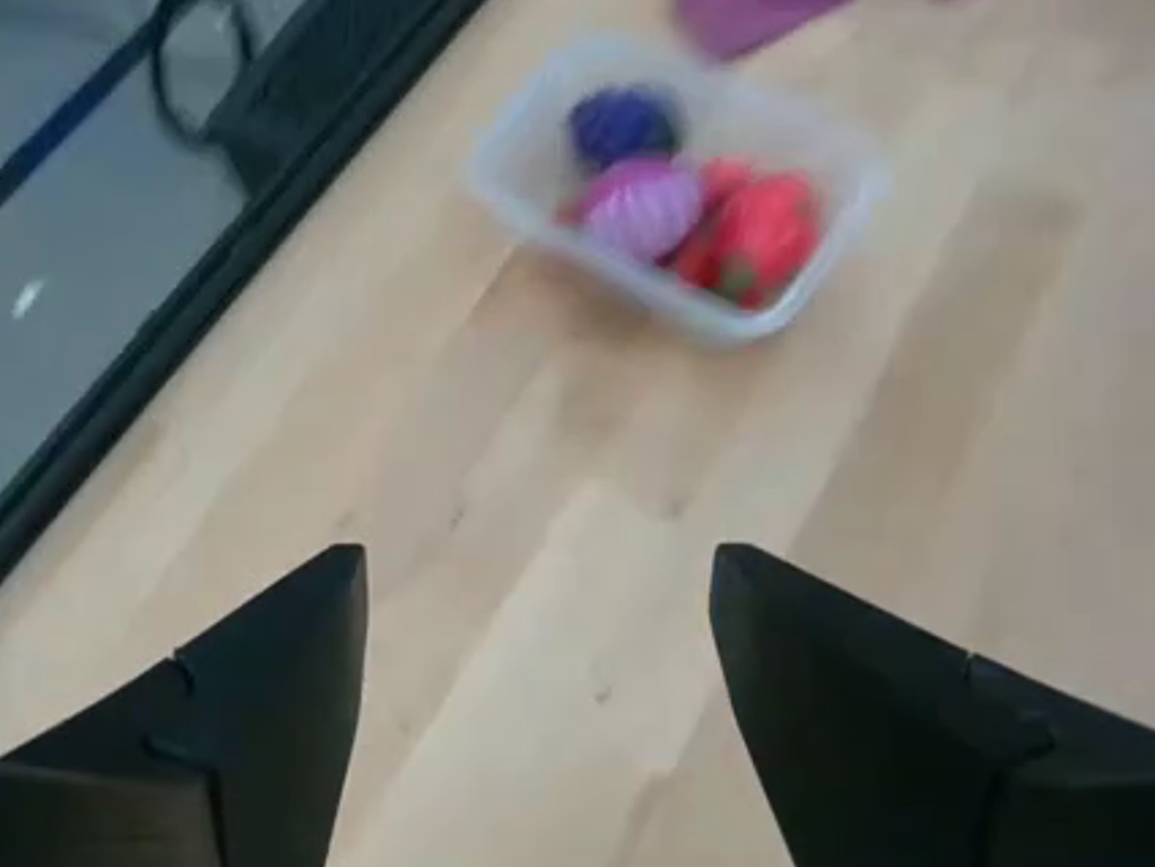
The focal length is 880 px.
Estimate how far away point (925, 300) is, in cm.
42.8
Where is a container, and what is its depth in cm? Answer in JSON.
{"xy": [751, 120], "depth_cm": 48.3}
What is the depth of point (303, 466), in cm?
42.6
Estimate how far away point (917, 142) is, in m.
0.465
